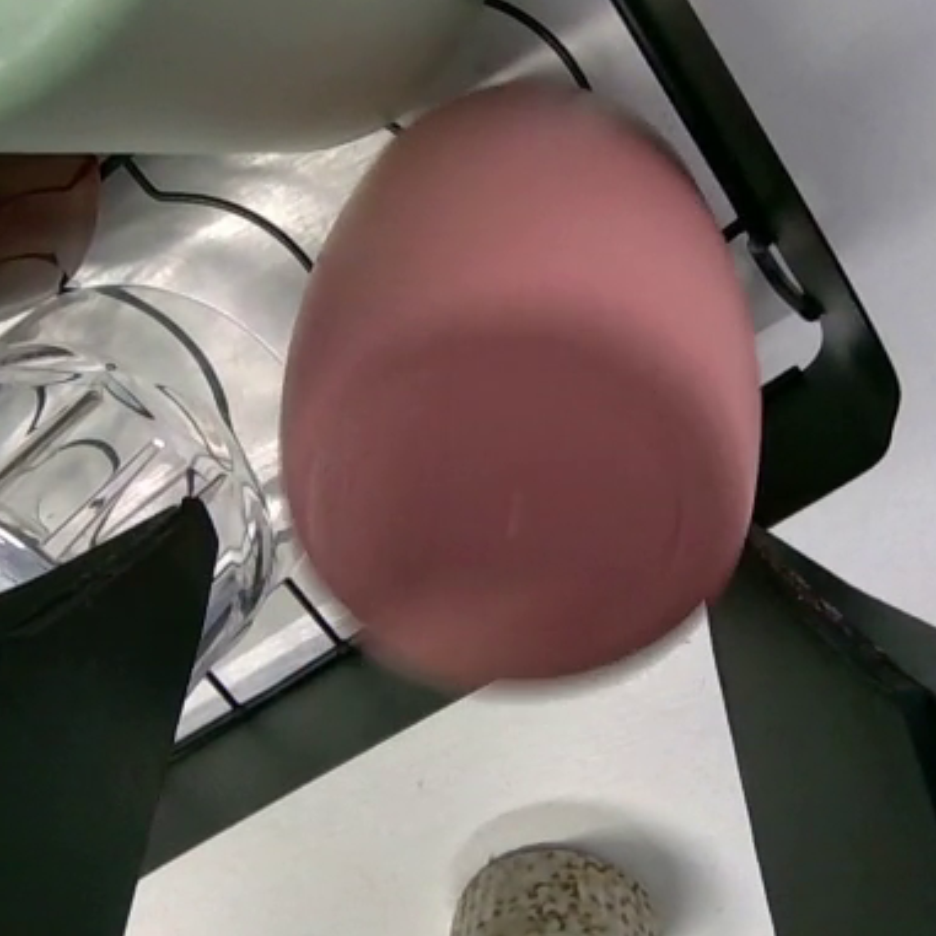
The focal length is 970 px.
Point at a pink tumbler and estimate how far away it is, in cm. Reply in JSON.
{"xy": [524, 404], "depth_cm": 9.8}
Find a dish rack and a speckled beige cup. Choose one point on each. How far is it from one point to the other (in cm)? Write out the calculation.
Dish rack: pixel (234, 227), depth ≈ 21.4 cm
Speckled beige cup: pixel (556, 924), depth ≈ 26.8 cm
Gap across the image ≈ 20.0 cm
Depth gap = 26.8 − 21.4 = 5.4 cm
Total distance = √(gap across the image² + depth gap²) = √(20.0² + 5.4²) = 20.7 cm
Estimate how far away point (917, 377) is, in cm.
23.4
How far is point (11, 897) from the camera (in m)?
0.090
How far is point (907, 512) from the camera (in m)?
0.247
